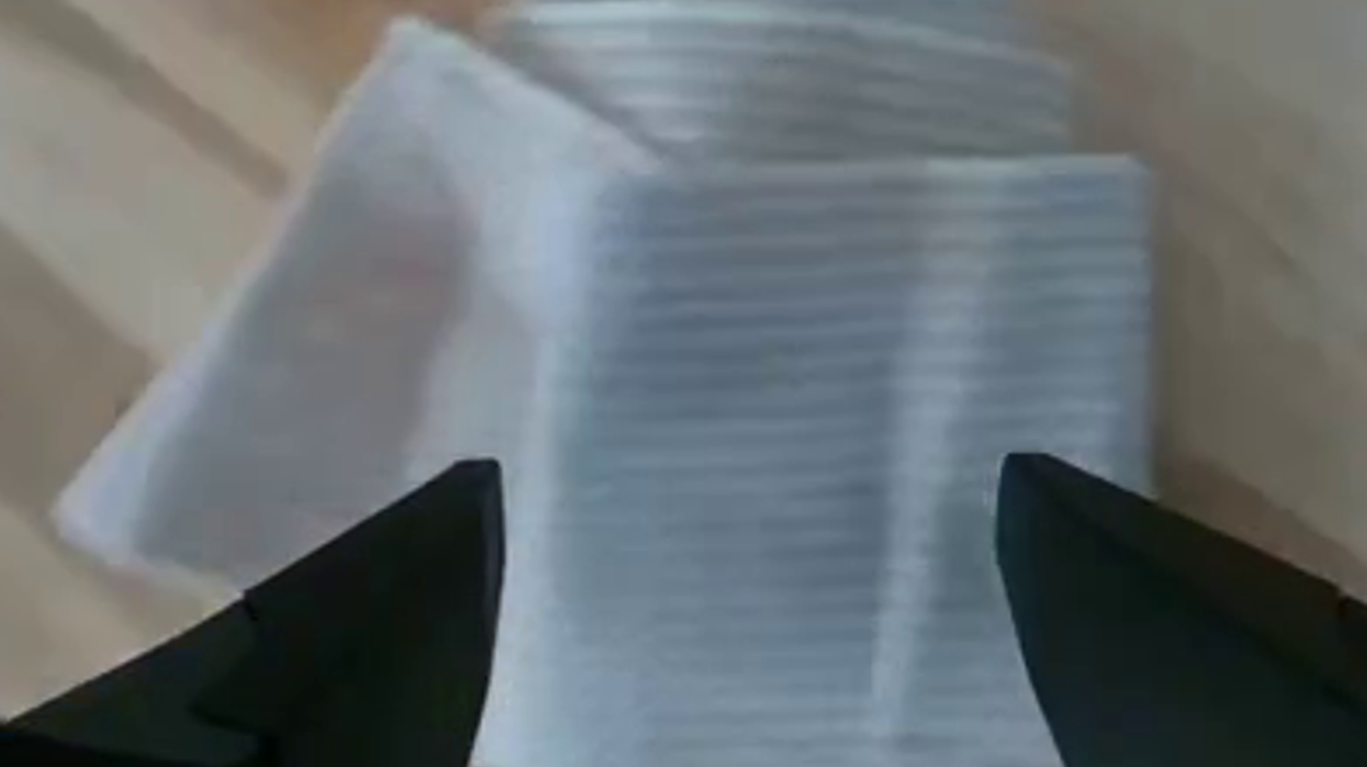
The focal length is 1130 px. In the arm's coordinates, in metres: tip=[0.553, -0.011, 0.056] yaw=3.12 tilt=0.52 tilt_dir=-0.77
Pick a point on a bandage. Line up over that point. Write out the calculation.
Bandage: at (734, 371)
Where the gripper would land: (792, 489)
Offset right in the picture ~ -0.005 m
Offset up in the picture ~ 0.013 m
Picture right, in the arm's axes = (cos(yaw), sin(yaw)) = (cos(3.12), sin(3.12)) = (-1.000, 0.022)
Picture up, in the arm's axes = (-sin(yaw), cos(yaw)) = (-0.022, -1.000)
Move = offset right * picture right + offset up * picture up = -0.005 * (-1.000, 0.022) + 0.013 * (-0.022, -1.000) = (0.005, -0.013) m
New position = tip + move = (0.553, -0.011) + (0.005, -0.013) = (0.558, -0.024) m
Distance to move = sqrt(0.005**2 + (-0.013)**2) = 0.014 m
Already lined up (within 0.02 m)? 0.014 < 0.02, so yes
